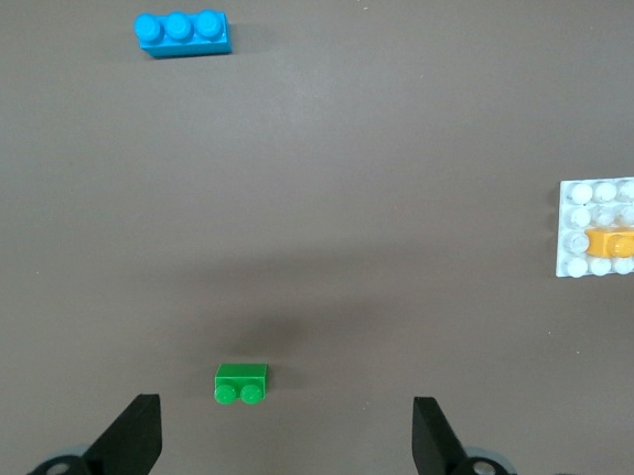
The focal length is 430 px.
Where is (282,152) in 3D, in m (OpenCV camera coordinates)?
(-0.042, -0.104, 0.529)

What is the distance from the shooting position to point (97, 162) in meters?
0.519

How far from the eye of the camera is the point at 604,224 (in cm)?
55.7

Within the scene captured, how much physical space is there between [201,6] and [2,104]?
10.26 inches

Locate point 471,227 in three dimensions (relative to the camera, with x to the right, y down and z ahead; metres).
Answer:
(0.202, -0.013, 0.560)

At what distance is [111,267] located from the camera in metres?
0.545

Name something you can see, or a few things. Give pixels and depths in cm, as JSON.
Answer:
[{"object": "yellow block", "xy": [621, 243], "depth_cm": 53.0}, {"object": "blue brick", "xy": [182, 34], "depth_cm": 45.1}]

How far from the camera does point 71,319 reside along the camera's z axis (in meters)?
0.556

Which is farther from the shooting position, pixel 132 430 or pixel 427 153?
pixel 427 153

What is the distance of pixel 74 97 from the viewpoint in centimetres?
50.2

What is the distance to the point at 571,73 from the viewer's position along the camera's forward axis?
52.7cm

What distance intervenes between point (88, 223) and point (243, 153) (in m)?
0.213

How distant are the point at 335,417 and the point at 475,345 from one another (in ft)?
0.729

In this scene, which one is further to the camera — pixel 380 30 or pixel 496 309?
pixel 496 309

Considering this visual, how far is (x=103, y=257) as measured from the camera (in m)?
0.542

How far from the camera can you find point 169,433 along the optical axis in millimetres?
597

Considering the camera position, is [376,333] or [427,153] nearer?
[427,153]

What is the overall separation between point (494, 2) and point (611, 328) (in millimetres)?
467
